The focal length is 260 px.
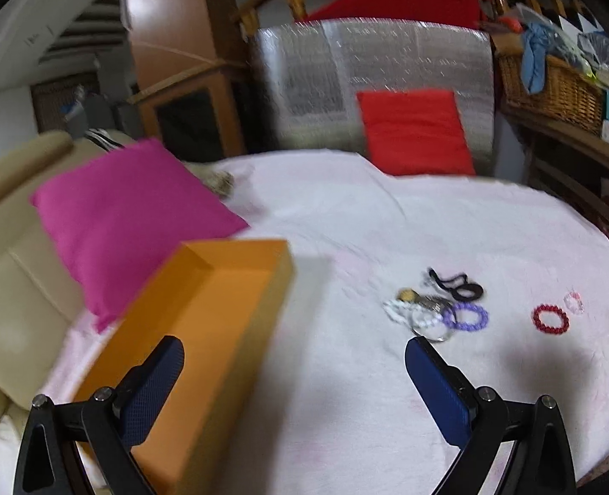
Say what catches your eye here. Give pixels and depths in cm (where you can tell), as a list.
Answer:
- purple bracelet (466,316)
- red cushion (413,131): 79.5 cm
- open orange box (208,324): 28.7 cm
- magenta cushion (123,218): 36.4 cm
- black band (460,287)
- pale pink bracelet (574,302)

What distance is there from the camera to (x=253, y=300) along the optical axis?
0.32 metres

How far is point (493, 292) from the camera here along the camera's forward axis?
0.30m

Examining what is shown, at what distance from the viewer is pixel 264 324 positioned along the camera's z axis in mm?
260

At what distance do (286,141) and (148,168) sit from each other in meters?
0.76

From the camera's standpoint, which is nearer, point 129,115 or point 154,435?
point 154,435

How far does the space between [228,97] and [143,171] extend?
531mm

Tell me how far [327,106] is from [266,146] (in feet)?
1.07

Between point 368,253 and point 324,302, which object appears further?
point 368,253

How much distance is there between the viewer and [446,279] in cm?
33.0

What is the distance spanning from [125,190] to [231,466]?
0.45m

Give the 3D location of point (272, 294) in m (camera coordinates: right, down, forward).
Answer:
(-0.035, 0.051, 0.280)

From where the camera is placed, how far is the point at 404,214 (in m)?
0.48

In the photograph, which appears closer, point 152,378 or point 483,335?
point 152,378

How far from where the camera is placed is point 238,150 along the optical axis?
35.34 inches

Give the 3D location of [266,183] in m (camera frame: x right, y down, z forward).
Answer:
(-0.092, -0.159, 0.625)

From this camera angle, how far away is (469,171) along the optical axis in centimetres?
79.2

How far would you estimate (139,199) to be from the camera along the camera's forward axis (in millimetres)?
393
